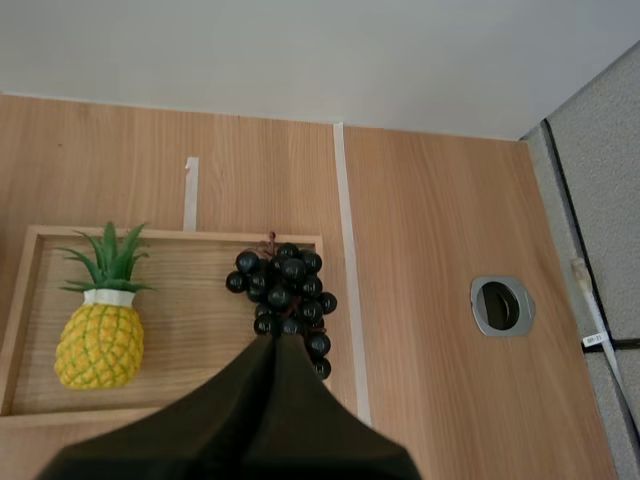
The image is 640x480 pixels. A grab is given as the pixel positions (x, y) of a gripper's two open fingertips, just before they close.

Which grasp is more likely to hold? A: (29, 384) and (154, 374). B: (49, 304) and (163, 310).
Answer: B

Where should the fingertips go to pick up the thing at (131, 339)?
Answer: [[57, 306], [155, 305]]

